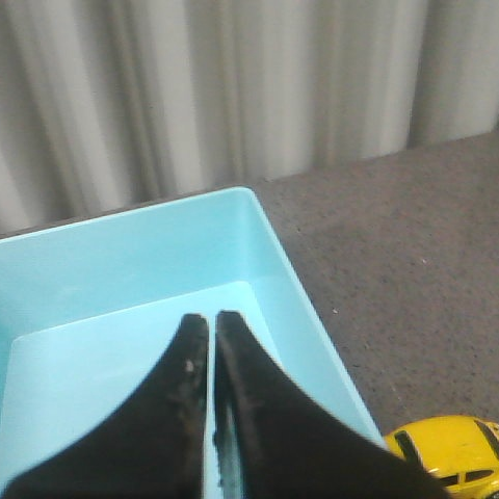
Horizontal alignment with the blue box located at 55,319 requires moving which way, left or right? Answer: I'd say left.
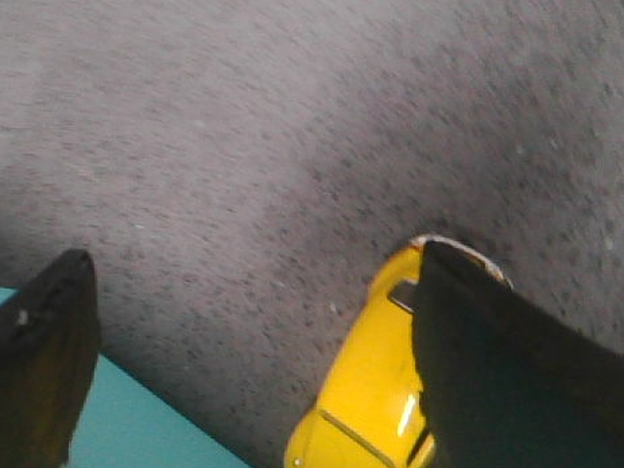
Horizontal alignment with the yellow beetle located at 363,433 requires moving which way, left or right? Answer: I'd say right.
